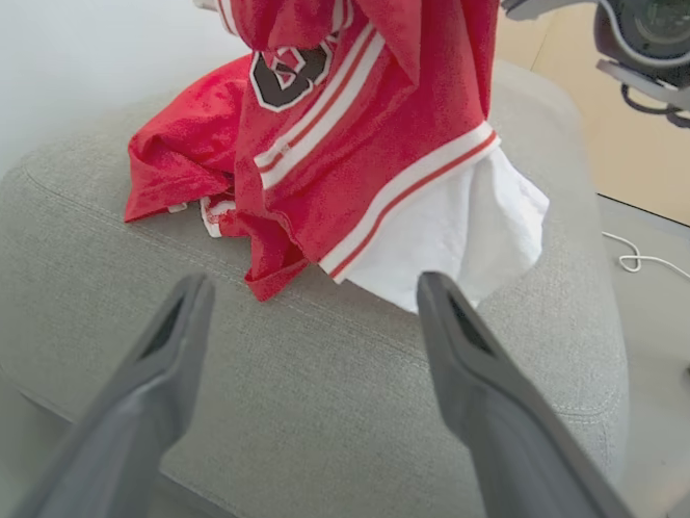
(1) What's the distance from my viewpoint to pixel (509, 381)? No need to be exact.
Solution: 8 cm.
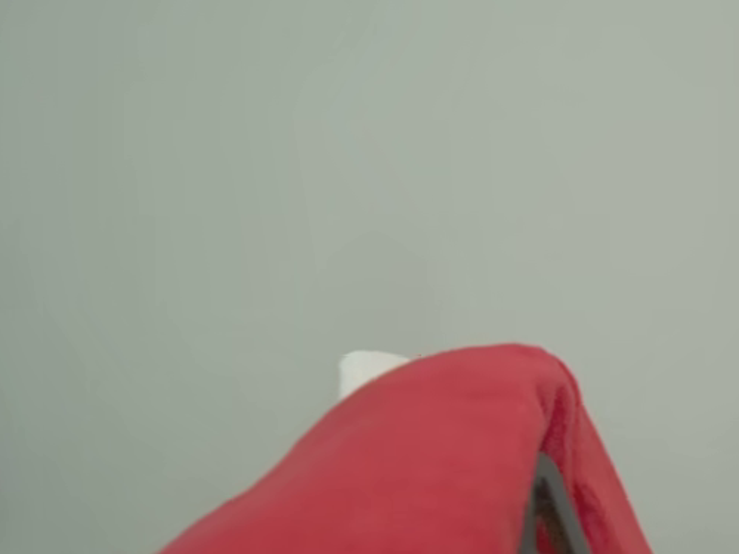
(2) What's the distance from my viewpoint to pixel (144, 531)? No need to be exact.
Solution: 90 cm.
